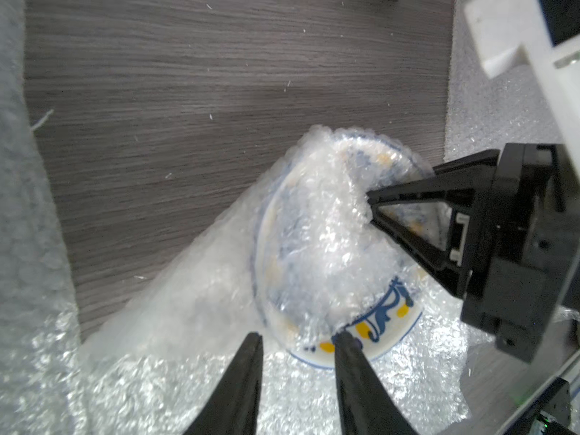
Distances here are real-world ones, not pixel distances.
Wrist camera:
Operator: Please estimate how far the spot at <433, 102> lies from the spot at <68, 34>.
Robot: Around 27.1 centimetres.
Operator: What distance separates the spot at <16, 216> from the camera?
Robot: Around 11.3 centimetres.
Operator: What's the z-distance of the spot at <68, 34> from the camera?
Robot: Around 11.6 centimetres.
